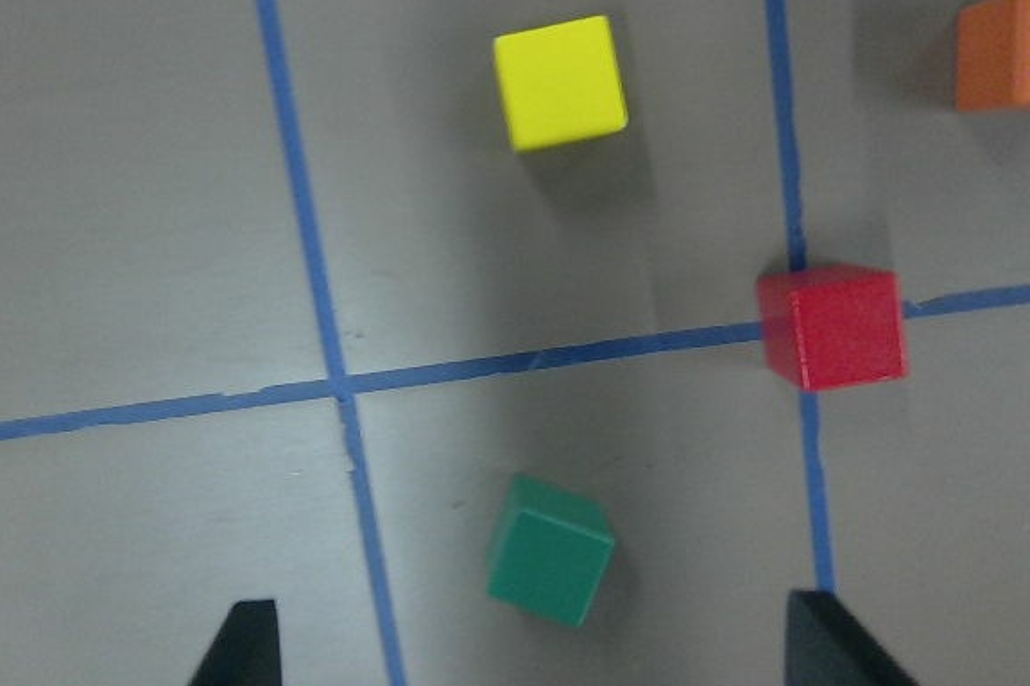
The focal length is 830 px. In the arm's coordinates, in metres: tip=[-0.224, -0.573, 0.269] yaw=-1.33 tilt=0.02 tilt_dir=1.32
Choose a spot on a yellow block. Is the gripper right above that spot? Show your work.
Yellow block: pixel (557, 74)
Where the gripper would land: (497, 369)
Offset right in the picture ~ 0.027 m
Offset up in the picture ~ 0.140 m
Picture right, in the arm's axes = (cos(yaw), sin(yaw)) = (cos(-1.33), sin(-1.33)) = (0.238, -0.971)
Picture up, in the arm's axes = (-sin(yaw), cos(yaw)) = (0.971, 0.238)
Move = offset right * picture right + offset up * picture up = 0.027 * (0.238, -0.971) + 0.140 * (0.971, 0.238) = (0.142, 0.007) m
Target = tip + move = (-0.224, -0.573) + (0.142, 0.007) = (-0.082, -0.566) m
Distance to move = sqrt(0.142**2 + 0.007**2) = 0.142 m
Lined up (within 0.02 m)? 0.142 >= 0.02, so no
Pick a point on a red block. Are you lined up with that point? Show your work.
Red block: pixel (833, 319)
Where the gripper would land: (497, 369)
Offset right in the picture ~ 0.151 m
Offset up in the picture ~ 0.030 m
Picture right, in the arm's axes = (cos(yaw), sin(yaw)) = (cos(-1.33), sin(-1.33)) = (0.238, -0.971)
Picture up, in the arm's axes = (-sin(yaw), cos(yaw)) = (0.971, 0.238)
Move = offset right * picture right + offset up * picture up = 0.151 * (0.238, -0.971) + 0.030 * (0.971, 0.238) = (0.065, -0.139) m
Target = tip + move = (-0.224, -0.573) + (0.065, -0.139) = (-0.159, -0.712) m
Distance to move = sqrt(0.065**2 + (-0.139)**2) = 0.153 m
Lined up (within 0.02 m)? 0.153 >= 0.02, so no
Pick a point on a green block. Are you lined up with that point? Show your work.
Green block: pixel (554, 543)
Where the gripper would land: (497, 369)
Offset right in the picture ~ 0.025 m
Offset up in the picture ~ -0.075 m
Picture right, in the arm's axes = (cos(yaw), sin(yaw)) = (cos(-1.33), sin(-1.33)) = (0.238, -0.971)
Picture up, in the arm's axes = (-sin(yaw), cos(yaw)) = (0.971, 0.238)
Move = offset right * picture right + offset up * picture up = 0.025 * (0.238, -0.971) + (-0.075) * (0.971, 0.238) = (-0.067, -0.042) m
Target = tip + move = (-0.224, -0.573) + (-0.067, -0.042) = (-0.291, -0.615) m
Distance to move = sqrt((-0.067)**2 + (-0.042)**2) = 0.079 m
Lined up (within 0.02 m)? 0.079 >= 0.02, so no
